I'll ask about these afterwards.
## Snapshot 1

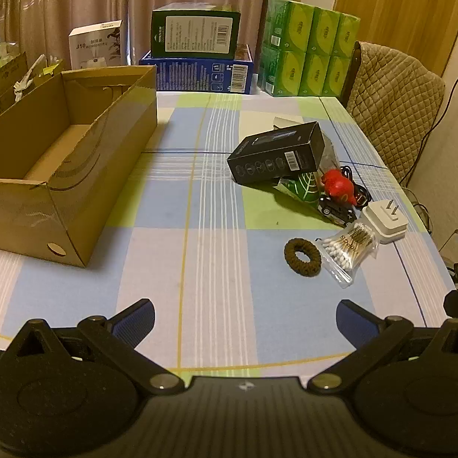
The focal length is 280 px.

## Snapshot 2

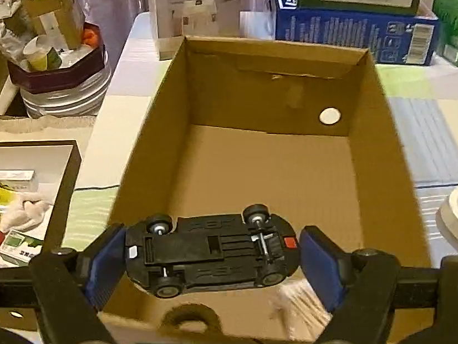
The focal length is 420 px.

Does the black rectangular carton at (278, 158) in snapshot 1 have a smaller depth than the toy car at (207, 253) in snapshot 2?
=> No.
